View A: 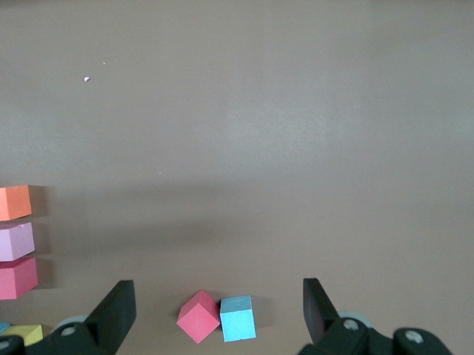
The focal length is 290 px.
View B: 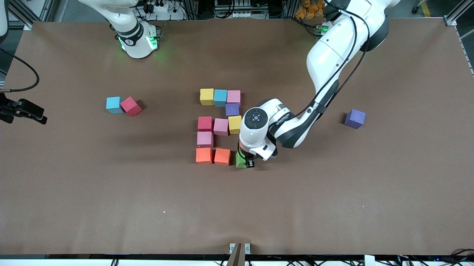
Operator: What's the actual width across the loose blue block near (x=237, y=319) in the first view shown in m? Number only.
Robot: 0.062
